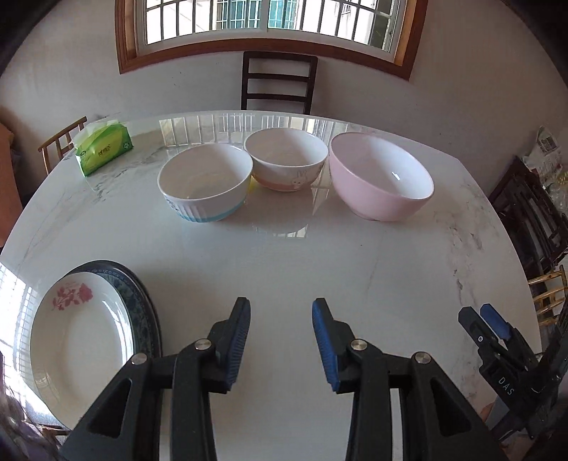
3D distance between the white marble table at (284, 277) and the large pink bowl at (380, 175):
21.9 cm
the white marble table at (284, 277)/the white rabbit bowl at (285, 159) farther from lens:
The white rabbit bowl
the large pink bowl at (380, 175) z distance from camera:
29.9 cm
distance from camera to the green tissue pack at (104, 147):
30.4 cm
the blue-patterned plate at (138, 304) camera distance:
15.8 cm
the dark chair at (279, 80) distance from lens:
81.3 cm
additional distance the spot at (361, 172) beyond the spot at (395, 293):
7.9 cm
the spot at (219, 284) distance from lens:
21.4 cm
